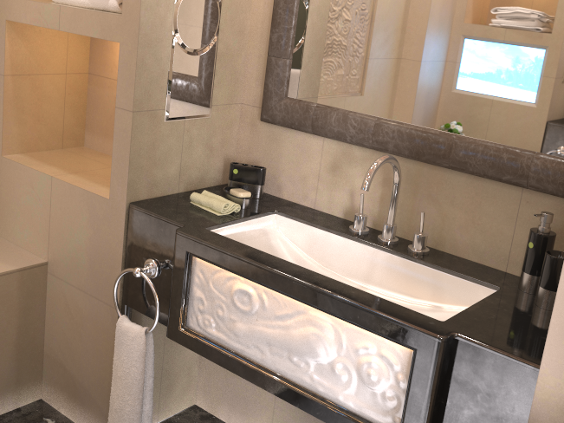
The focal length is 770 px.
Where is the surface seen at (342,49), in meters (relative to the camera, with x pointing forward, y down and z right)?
(2.33, -0.49, 0.18)

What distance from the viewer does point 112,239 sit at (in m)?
2.39

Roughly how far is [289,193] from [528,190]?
786 millimetres

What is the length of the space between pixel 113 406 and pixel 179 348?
0.42 m

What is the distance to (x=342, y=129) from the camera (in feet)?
7.71

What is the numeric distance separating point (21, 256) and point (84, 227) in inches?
13.1

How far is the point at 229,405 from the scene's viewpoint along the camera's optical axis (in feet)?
9.12

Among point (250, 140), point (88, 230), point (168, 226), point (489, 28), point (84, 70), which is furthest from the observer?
point (84, 70)

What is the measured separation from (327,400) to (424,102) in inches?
34.2

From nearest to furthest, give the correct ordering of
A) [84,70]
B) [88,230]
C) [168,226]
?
[168,226] < [88,230] < [84,70]

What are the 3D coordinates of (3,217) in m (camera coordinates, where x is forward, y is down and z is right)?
(2.76, 0.02, -1.02)

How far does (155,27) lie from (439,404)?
4.24 feet

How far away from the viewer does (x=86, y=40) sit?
9.40 ft

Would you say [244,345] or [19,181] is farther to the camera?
[19,181]

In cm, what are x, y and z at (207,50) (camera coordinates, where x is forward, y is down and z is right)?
(242, -51, -24)

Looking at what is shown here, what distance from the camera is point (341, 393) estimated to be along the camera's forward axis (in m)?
1.91

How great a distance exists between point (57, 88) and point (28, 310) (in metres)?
0.83

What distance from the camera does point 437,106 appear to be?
2174mm

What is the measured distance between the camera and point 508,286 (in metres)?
2.04

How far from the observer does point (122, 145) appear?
2.30 meters

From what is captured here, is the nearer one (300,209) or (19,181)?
(300,209)

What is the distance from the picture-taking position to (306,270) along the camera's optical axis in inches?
77.5

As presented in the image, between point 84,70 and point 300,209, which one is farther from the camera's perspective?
point 84,70
